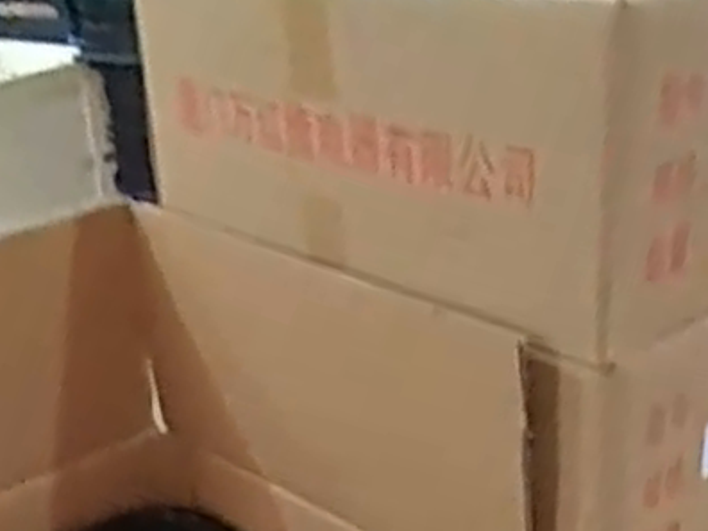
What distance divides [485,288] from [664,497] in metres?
0.225

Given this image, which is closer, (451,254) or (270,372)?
(451,254)

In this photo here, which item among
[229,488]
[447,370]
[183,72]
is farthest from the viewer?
[229,488]

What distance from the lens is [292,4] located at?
1022 millimetres

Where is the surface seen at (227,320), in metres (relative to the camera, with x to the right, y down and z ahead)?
(-0.124, 0.055, 1.256)

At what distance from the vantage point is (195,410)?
131.5 cm

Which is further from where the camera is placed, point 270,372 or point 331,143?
point 270,372

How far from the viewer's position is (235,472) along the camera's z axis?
4.258 feet

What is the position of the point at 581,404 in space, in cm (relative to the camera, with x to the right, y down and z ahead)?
(16.6, 10.2, 93.2)

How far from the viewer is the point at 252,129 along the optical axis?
111.2 cm

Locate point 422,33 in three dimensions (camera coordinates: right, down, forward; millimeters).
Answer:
(49, -165, 933)

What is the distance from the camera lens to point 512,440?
0.972m

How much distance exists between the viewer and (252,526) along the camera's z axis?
50.77 inches

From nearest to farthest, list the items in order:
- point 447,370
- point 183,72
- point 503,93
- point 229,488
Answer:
point 503,93, point 447,370, point 183,72, point 229,488

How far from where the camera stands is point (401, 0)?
0.934 m

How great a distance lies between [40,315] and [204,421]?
20.0cm

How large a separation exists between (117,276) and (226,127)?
231 millimetres

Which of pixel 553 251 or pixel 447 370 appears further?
pixel 447 370

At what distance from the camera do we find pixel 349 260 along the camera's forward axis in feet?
3.577

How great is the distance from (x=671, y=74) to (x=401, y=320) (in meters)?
0.310

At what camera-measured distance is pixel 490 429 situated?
99.7 cm

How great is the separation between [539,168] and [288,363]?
1.330 ft

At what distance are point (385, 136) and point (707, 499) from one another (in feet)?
1.304
